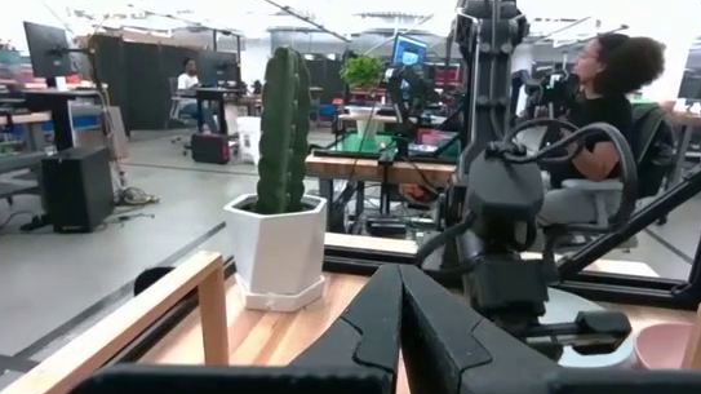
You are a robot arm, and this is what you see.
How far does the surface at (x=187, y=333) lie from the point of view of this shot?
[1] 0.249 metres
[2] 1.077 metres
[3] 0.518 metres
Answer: [3] 0.518 metres
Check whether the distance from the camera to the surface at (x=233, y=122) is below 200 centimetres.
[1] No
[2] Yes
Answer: [1] No
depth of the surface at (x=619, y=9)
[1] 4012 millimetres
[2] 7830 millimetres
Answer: [1] 4012 millimetres
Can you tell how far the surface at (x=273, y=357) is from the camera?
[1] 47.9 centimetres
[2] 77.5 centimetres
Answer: [1] 47.9 centimetres
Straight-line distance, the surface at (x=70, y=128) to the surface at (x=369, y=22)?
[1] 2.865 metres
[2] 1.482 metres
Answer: [1] 2.865 metres
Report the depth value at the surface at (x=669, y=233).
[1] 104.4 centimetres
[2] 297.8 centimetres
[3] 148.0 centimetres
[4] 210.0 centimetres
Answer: [2] 297.8 centimetres
